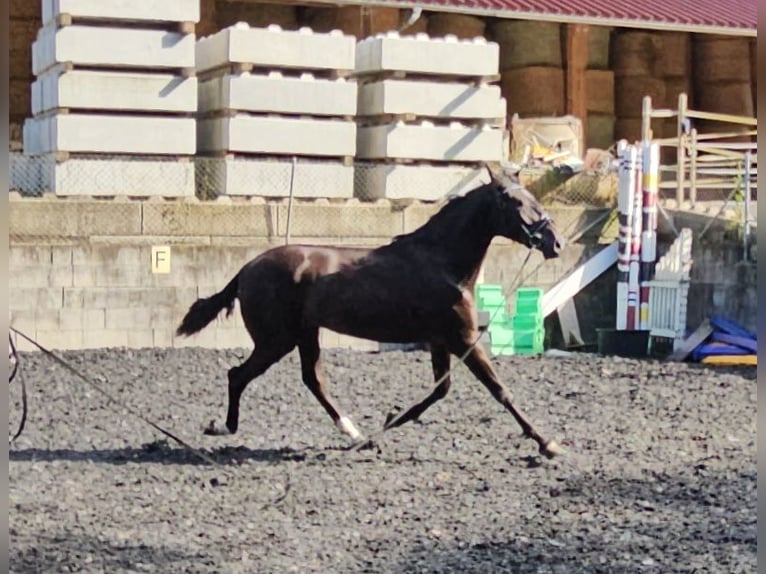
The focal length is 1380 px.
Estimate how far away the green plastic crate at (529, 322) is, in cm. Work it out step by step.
Opposite edges: (512, 323), (543, 321)
Actual size ≈ 33.1 cm
Size in pixels = √((543 − 512)² + (323 − 321)²) = 31 px
Distance = focal length × actual size / size in pixels = 1380 × 33.1 / 31 = 1473.5 cm
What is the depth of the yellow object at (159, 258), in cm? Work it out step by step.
Opposite edges: (161, 245), (161, 274)
Actual size ≈ 28.1 cm
Size in pixels = 274 − 245 = 29 px
Distance = focal length × actual size / size in pixels = 1380 × 28.1 / 29 = 1337.2 cm
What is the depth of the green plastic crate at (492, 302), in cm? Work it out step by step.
Opposite edges: (477, 303), (506, 302)
Actual size ≈ 29.9 cm
Size in pixels = √((506 − 477)² + (303 − 302)²) = 29 px
Distance = focal length × actual size / size in pixels = 1380 × 29.9 / 29 = 1422.8 cm
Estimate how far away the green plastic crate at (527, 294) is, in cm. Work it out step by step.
Opposite edges: (515, 294), (542, 293)
Actual size ≈ 29.8 cm
Size in pixels = √((542 − 515)² + (294 − 293)²) = 27 px
Distance = focal length × actual size / size in pixels = 1380 × 29.8 / 27 = 1523.1 cm
